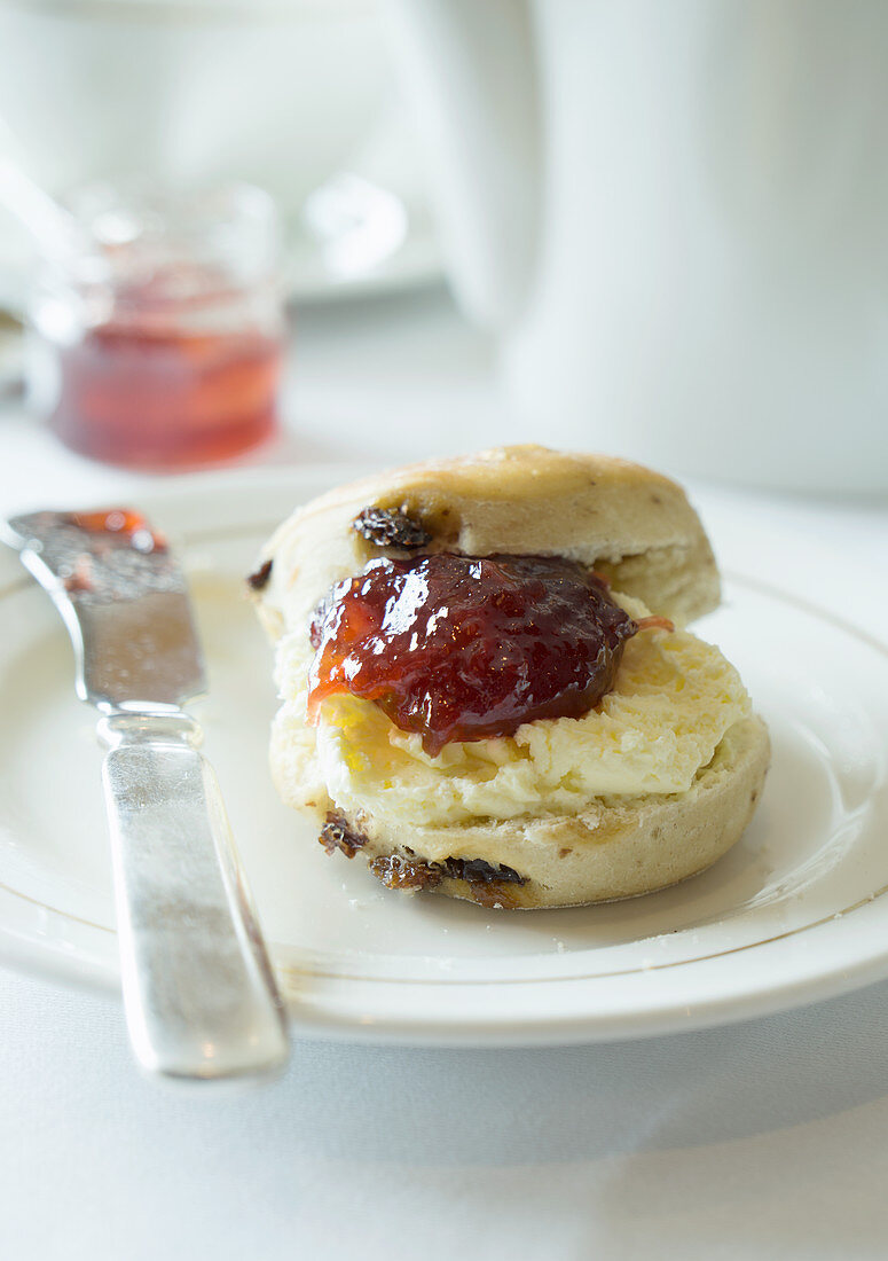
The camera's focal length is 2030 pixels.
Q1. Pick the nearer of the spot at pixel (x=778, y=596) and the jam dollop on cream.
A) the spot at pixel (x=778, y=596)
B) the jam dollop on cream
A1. B

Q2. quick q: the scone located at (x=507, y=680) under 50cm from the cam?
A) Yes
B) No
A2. A

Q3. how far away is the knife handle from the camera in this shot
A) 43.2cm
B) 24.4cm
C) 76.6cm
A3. B

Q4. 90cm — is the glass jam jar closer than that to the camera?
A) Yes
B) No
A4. A

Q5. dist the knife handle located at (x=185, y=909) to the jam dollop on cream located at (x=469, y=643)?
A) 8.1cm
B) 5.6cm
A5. B

